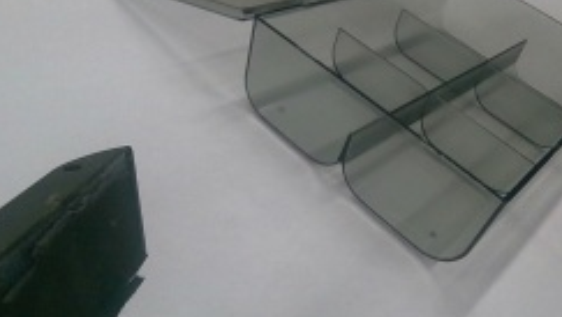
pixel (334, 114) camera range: 20 cm
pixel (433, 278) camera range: 18 cm
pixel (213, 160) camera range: 21 cm
